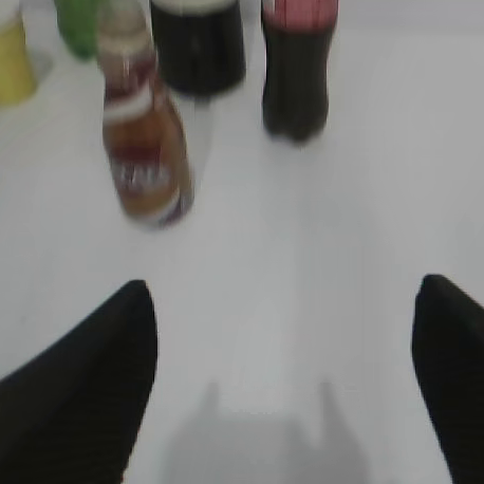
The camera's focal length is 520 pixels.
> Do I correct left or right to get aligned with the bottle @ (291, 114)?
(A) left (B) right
B
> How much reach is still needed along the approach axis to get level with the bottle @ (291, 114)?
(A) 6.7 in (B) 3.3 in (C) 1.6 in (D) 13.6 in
D
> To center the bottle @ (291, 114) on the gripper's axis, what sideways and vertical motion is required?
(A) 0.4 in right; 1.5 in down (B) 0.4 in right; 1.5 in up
A
